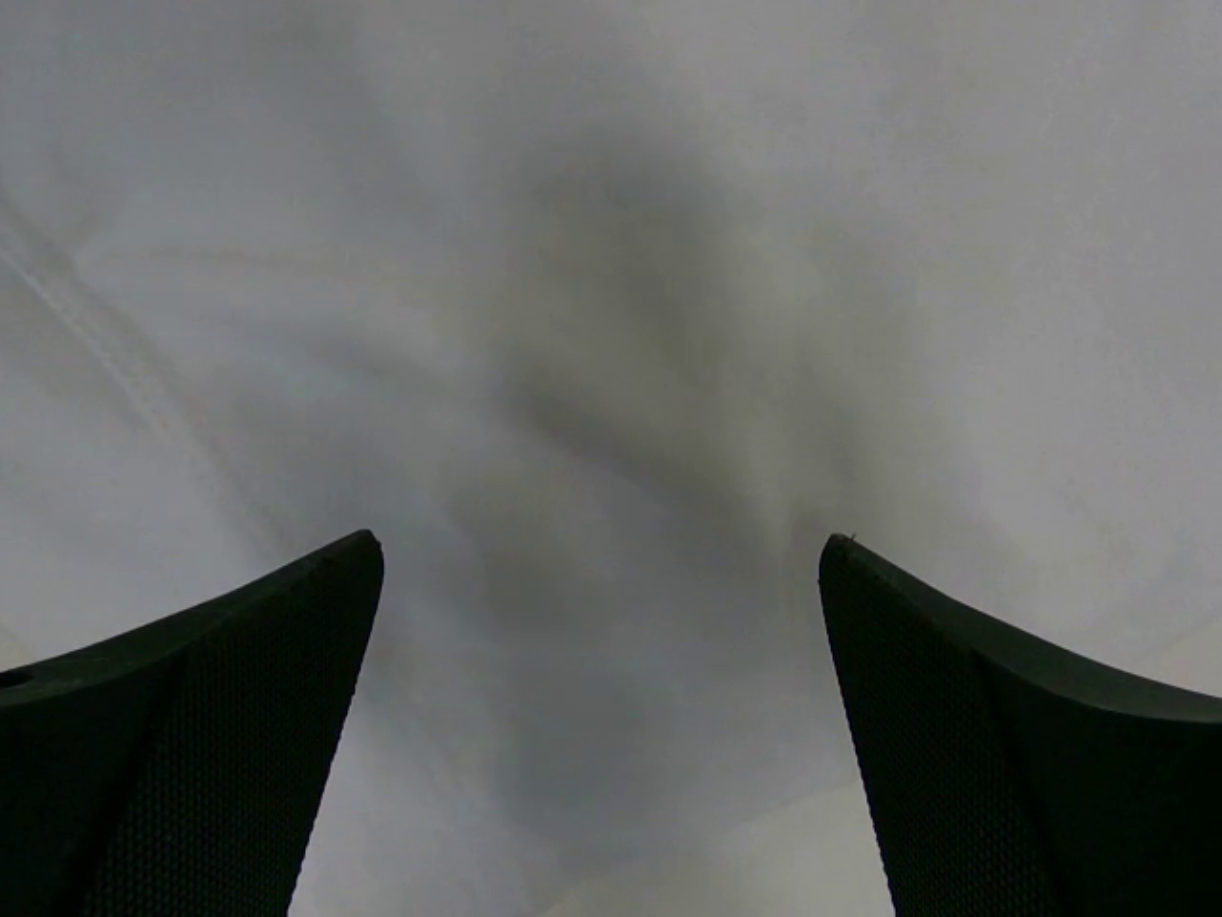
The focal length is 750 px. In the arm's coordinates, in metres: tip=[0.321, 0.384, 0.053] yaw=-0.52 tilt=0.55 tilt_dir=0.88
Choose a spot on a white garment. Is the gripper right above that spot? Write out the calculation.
White garment: pixel (298, 224)
Where the gripper would land: (590, 489)
Gap right in the image ≈ -0.059 m
Gap up in the image ≈ 0.062 m
Image right, in the arm's axes = (cos(yaw), sin(yaw)) = (cos(-0.52), sin(-0.52)) = (0.868, -0.497)
Image up, in the arm's axes = (-sin(yaw), cos(yaw)) = (0.497, 0.868)
Move = gap right · image right + gap up · image up = -0.059 · (0.868, -0.497) + 0.062 · (0.497, 0.868) = (-0.020, 0.083) m
Target = tip + move = (0.321, 0.384) + (-0.020, 0.083) = (0.301, 0.467) m
Distance to move = √((-0.020)² + 0.083²) = 0.085 m
Lined up (within 0.02 m)? 0.085 ≥ 0.02, so no
